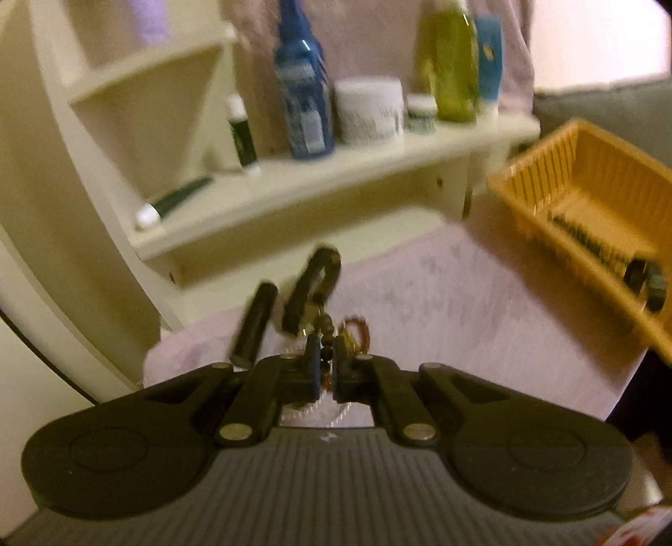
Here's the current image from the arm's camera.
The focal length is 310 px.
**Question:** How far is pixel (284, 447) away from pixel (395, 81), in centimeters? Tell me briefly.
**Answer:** Measured point to point, pixel (284, 447) and pixel (395, 81) are 28.8 centimeters apart.

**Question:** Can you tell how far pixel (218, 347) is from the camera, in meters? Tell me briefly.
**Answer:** Pixel (218, 347) appears at a camera distance of 0.235 meters.

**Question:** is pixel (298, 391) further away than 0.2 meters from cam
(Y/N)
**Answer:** N

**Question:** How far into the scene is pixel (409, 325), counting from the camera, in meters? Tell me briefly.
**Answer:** The range from the camera to pixel (409, 325) is 0.233 meters.

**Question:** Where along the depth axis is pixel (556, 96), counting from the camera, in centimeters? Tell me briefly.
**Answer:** The estimated depth of pixel (556, 96) from the camera is 32.9 centimeters.

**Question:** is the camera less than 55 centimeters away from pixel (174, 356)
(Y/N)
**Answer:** Y

